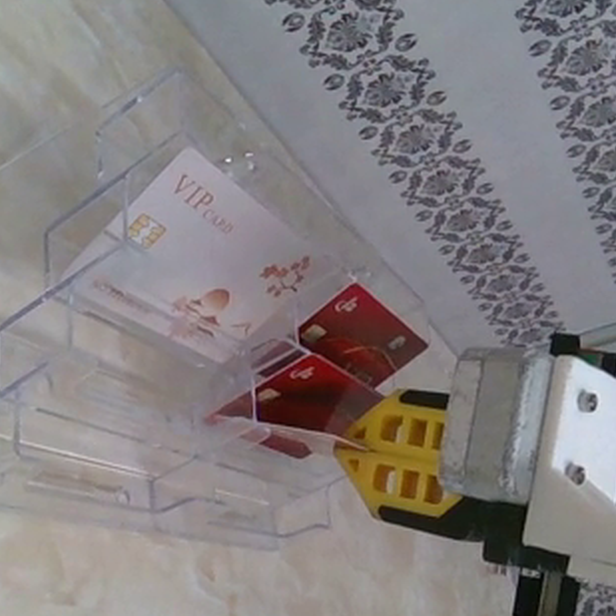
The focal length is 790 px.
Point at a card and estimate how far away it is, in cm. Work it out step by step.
Position in the image: (220, 264)
Edges: (142, 323), (259, 203)
Apparent size = √((259 − 142)² + (323 − 203)²) = 168 px
Physical size ≈ 5.4 cm
Distance from the camera = focal length × physical size ÷ apparent size = 790 × 5.4 ÷ 168 = 25.4 cm
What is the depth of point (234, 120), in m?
0.50
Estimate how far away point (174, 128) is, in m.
0.42
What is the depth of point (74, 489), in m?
0.28
